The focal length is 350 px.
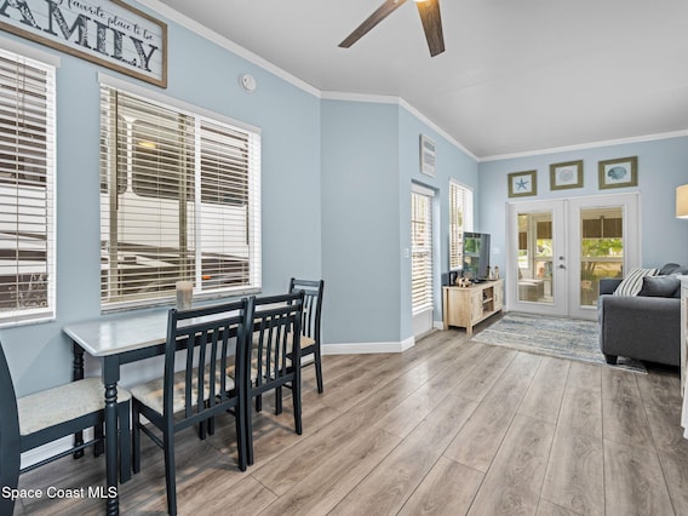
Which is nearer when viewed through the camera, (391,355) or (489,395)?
(489,395)

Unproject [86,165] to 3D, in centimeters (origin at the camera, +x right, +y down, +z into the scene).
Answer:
(-150, -54, 202)

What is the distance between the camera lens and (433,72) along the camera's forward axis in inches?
129

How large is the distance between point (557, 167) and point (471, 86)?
3120mm

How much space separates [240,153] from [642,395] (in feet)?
12.4

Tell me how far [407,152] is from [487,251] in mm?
2642

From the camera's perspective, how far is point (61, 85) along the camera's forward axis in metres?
1.92

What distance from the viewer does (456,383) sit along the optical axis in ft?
9.93

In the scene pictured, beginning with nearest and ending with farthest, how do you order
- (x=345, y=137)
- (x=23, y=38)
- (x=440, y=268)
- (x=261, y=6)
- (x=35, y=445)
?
(x=35, y=445) < (x=23, y=38) < (x=261, y=6) < (x=345, y=137) < (x=440, y=268)

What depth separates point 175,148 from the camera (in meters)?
2.48

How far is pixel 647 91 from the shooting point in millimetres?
3684

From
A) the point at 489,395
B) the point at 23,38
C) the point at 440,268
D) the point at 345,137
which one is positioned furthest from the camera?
the point at 440,268

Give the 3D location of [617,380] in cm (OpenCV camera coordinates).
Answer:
(239, 108, 308)

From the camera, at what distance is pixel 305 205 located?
3471 mm

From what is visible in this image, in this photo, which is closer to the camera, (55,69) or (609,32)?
(55,69)

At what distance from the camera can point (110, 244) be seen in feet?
7.08

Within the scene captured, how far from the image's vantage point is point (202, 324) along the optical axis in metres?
1.65

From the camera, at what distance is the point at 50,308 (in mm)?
1901

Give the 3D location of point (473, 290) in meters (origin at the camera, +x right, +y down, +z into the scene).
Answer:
(1.74, 0.43, 4.74)

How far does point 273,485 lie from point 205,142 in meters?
2.34

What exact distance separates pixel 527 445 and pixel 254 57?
3.49 meters

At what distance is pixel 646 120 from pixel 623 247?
1.88 metres

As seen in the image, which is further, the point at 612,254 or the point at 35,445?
the point at 612,254
